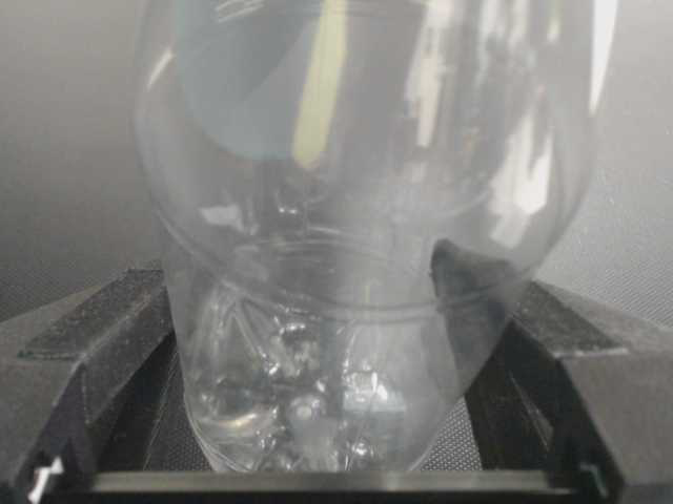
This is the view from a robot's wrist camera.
Estimate depth: pixel (671, 238). about 18 centimetres
How far into the scene is pixel (588, 257), counting from the camera? about 17 centimetres
Could you estimate how far pixel (613, 226) is from the camera? about 18 centimetres
Tell me the distance between the camera and pixel (42, 263). about 16 centimetres
Is pixel (598, 252) at less than 34 centimetres from the camera? Write 1 for yes and 0 for no. 1
